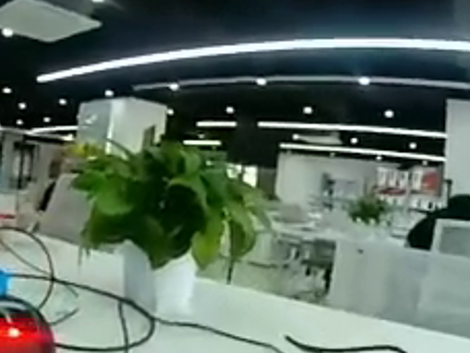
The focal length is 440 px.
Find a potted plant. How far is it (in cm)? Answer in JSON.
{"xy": [165, 199], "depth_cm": 71.9}
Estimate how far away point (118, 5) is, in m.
3.702
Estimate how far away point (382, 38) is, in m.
3.326
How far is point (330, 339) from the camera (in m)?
0.722
